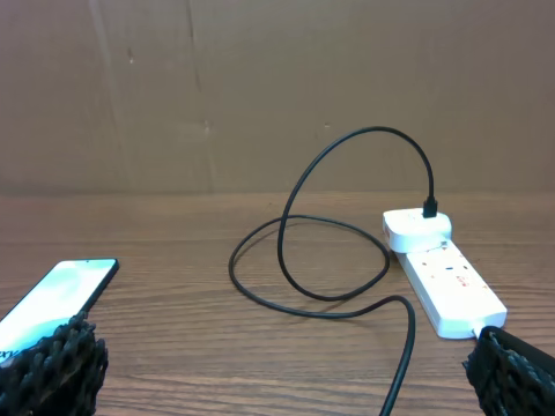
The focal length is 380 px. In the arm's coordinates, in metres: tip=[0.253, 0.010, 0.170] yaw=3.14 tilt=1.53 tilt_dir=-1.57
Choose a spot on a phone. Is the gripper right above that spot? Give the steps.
Phone: at (67, 290)
Going straight down, the gripper lands: below the picture
Gap right in the picture ≈ -0.250 m
Gap up in the picture ≈ 0.248 m
Picture right, in the arm's axes = (cos(yaw), sin(yaw)) = (cos(3.14), sin(3.14)) = (-1.000, 0.002)
Picture up, in the arm's axes = (-sin(yaw), cos(yaw)) = (-0.002, -1.000)
Move = gap right × picture right + gap up × picture up = -0.250 × (-1.000, 0.002) + 0.248 × (-0.002, -1.000) = (0.250, -0.248) m
New position = tip + move = (0.253, 0.010) + (0.250, -0.248) = (0.503, -0.238) m
Length of the move = √(0.250² + (-0.248)²) = 0.352 m
Lined up (within 0.02 m)? 0.352 ≥ 0.02, so no
